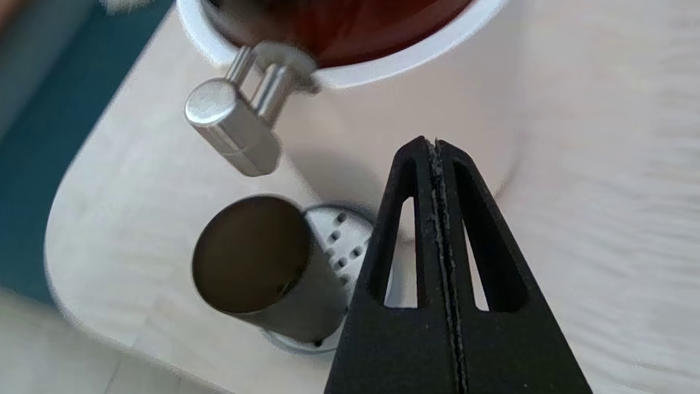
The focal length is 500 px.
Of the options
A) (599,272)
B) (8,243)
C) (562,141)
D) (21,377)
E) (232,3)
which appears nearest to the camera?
(232,3)

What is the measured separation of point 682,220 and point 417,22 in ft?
1.016

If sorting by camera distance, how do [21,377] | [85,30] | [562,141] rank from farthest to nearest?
[21,377] > [85,30] > [562,141]

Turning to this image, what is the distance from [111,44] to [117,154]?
669 millimetres

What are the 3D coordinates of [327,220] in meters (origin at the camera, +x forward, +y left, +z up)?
(0.425, 0.017, -0.019)

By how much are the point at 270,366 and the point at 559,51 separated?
1.324 ft

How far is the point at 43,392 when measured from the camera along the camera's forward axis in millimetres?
1286

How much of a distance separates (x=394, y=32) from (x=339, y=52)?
1.10 inches

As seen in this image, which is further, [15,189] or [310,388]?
[15,189]

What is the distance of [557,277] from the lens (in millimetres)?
407

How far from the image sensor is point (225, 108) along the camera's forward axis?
0.696 feet

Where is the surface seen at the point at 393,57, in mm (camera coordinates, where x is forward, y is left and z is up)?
(240, -21, 67)

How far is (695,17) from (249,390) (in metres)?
0.541

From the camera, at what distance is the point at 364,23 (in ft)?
0.750

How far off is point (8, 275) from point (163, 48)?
58.2 cm

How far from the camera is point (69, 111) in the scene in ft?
3.544

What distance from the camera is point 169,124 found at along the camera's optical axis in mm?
583

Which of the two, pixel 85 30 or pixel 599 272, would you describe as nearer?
pixel 599 272

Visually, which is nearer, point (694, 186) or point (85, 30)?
point (694, 186)

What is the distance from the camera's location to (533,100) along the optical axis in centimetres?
47.6

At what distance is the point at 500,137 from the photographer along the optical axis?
1.161 ft

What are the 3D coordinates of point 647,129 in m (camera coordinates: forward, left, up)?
(0.435, -0.268, 0.061)

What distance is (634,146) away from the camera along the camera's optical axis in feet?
1.420
